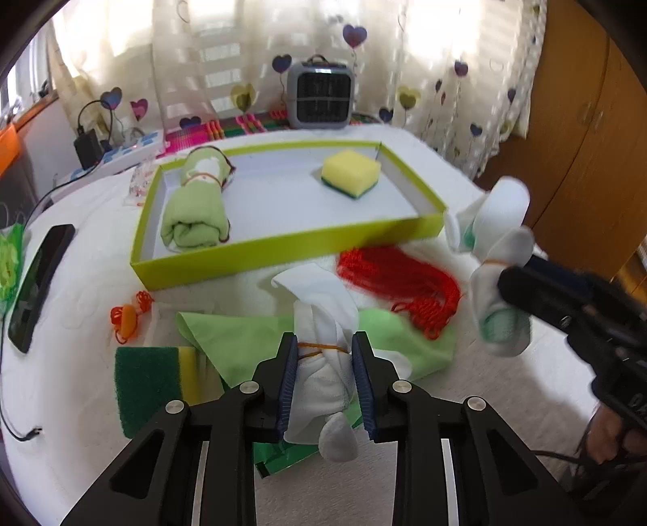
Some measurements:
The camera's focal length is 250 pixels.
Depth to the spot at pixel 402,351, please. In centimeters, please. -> It's 14.9 cm away.
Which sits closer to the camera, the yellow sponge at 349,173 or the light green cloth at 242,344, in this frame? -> The light green cloth, by the look of it.
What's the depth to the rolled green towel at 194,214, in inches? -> It's roughly 6.4 in from the lens.
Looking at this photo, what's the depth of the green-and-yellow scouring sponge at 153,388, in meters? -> That's 0.099 m.
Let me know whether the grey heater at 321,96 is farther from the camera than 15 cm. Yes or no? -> yes
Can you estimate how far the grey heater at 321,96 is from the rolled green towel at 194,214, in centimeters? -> My estimate is 33.1 cm.
